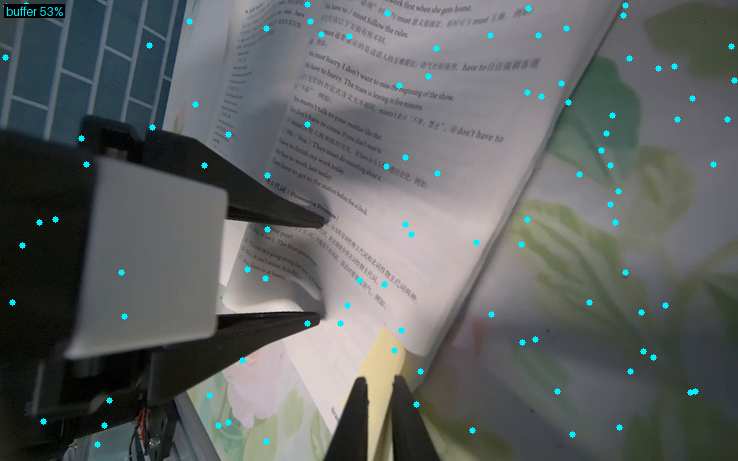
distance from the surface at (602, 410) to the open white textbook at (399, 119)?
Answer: Roughly 13.8 centimeters.
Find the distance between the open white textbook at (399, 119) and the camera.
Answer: Roughly 13.9 centimeters.
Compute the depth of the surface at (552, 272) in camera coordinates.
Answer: Roughly 9.7 centimeters.
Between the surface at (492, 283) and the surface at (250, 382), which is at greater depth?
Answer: The surface at (250, 382).
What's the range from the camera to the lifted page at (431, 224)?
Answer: Roughly 12.3 centimeters.
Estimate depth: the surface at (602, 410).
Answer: Roughly 8.4 centimeters.
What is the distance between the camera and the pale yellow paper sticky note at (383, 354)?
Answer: Roughly 13.1 centimeters.
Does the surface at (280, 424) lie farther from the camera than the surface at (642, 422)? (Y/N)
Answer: Y.
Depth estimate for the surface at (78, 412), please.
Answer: Roughly 9.4 centimeters.
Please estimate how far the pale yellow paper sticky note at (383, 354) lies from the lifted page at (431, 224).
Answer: Roughly 6.6 centimeters.
